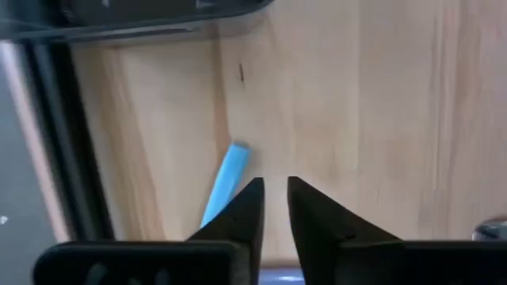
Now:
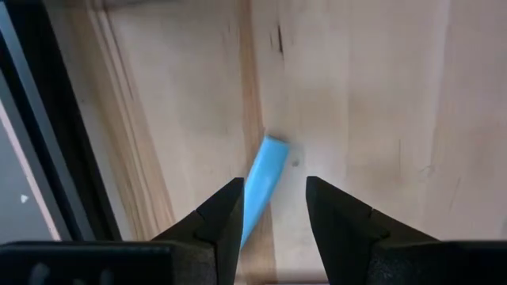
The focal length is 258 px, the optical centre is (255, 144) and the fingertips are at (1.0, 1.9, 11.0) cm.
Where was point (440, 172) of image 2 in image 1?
[365, 172]
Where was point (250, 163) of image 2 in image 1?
[220, 165]
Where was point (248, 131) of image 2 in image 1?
[218, 139]
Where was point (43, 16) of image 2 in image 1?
[68, 57]
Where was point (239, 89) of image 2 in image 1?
[212, 107]
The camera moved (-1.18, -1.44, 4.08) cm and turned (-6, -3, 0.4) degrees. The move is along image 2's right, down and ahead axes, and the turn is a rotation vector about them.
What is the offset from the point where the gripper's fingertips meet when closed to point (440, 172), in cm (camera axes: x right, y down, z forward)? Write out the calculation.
In image 1: (365, 172)
Lens distortion: small
Corrected for the turn = (365, 172) rotated by (6, 3, -0.4) degrees = (381, 144)
Shift in x = 381 - 440 = -59 px
Pixels from centre = 381 - 255 = 126 px
Depth = (focal length · move right - pixels from centre · move ahead) / shift = (258 · (-1.18) - 126 · 4.08) / (-59) = (-304.44 - 514.08) / (-59) = -818.52 / (-59) = 13.9 cm
Right of the camera = (x - centre x) · depth / focal length = (440 - 255) · 13.9 / 258 = 10.0 cm
Down from the camera = (y - centre y) · depth / focal length = (172 - 144) · 13.9 / 258 = 1.5 cm
From the fingertips = (right, down, depth) - fingertips = (10.0, 1.5, 13.9) - (1.0, 1.9, 11.0) = (9.0, -0.4, 2.9) cm
Would closing now pinch that exact spot? no
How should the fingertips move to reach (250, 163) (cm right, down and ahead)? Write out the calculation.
In image 1: (220, 165)
Lens distortion: small
Corrected for the turn = (220, 165) rotated by (6, 3, -0.4) degrees = (234, 138)
Shift in y = 138 - 163 = -25 px
Pixels from centre = 138 - 144 = -6 px
Depth = (focal length · move down - pixels from centre · move ahead) / shift = (258 · (-1.44) - (-6) · 4.08) / (-25) = (-371.52 - (-24.48)) / (-25) = -347.04 / (-25) = 13.9 cm
Right of the camera = (x - centre x) · depth / focal length = (250 - 255) · 13.9 / 258 = -0.3 cm
Down from the camera = (y - centre y) · depth / focal length = (163 - 144) · 13.9 / 258 = 1.0 cm
From the fingertips = (right, down, depth) - fingertips = (-0.3, 1.0, 13.9) - (1.0, 1.9, 11.0) = (-1.3, -0.9, 2.9) cm
Would closing now pinch that exact spot? no
